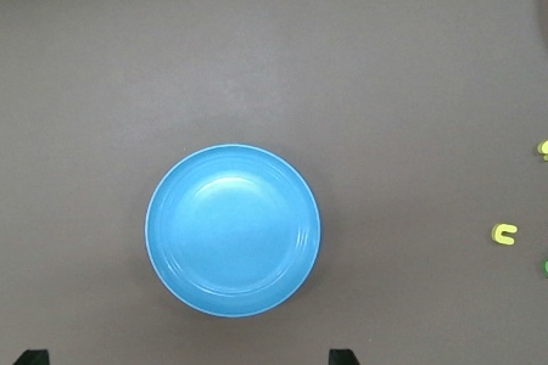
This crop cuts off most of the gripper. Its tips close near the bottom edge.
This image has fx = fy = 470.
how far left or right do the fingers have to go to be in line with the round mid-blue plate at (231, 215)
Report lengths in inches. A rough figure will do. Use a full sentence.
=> In the left-right direction, the round mid-blue plate at (231, 215) is displaced from the claw by 1 in to the right.
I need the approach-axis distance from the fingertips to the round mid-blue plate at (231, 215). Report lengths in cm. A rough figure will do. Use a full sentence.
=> Along the tool axis, the round mid-blue plate at (231, 215) sits beyond the tool tip by 39 cm.
